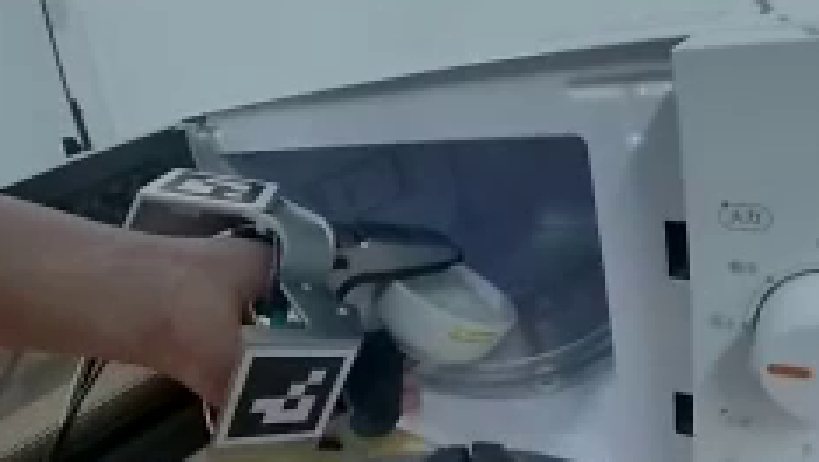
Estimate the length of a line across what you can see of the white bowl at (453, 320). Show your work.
Real size ≈ 5.4 cm
Edges: (438, 275), (460, 363)
Size in the image = √((460 - 438)² + (363 - 275)²) = 91 px
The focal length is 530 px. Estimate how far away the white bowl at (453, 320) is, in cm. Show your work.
Depth = focal length · real size / size in the image = 530 · 5.4 / 91 = 31.5 cm
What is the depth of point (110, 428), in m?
0.299
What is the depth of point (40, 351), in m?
0.173
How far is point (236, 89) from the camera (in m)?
1.266
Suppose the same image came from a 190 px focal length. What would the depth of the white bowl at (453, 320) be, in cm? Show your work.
Depth = focal length · real size / size in the image = 190 · 5.4 / 91 = 11.3 cm
